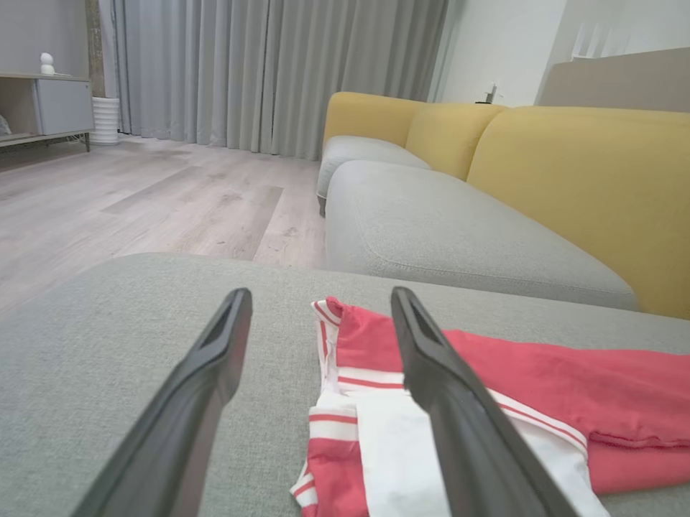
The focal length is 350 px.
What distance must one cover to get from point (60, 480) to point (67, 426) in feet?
0.120

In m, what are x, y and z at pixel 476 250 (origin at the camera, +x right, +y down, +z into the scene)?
(0.247, -0.015, 0.681)

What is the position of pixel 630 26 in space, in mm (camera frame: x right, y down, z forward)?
(1227, -998, 1553)

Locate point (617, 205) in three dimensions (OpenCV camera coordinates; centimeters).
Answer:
(62.2, -12.3, 83.4)

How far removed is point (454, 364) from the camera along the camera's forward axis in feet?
0.253

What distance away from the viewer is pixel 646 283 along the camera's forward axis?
2.378ft

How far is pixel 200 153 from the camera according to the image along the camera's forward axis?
3.100 metres

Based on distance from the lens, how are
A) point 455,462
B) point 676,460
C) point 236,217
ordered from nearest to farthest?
point 455,462
point 676,460
point 236,217

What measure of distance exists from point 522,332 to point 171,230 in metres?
1.403

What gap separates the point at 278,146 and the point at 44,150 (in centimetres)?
198.4

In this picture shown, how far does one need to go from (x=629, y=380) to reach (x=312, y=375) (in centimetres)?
24.1

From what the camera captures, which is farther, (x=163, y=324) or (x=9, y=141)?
(x=9, y=141)

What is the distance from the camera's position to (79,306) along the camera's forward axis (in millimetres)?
305

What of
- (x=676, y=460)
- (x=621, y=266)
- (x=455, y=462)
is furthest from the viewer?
(x=621, y=266)

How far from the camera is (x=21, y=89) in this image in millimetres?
1858

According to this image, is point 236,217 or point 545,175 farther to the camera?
point 236,217

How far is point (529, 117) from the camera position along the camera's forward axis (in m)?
1.296

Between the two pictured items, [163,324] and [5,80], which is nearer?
[163,324]

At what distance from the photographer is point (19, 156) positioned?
208.5cm

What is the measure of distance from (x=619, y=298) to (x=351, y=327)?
0.669 metres

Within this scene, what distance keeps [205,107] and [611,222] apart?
355.9 cm

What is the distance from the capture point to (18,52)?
2.049m

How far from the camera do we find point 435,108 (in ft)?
7.569
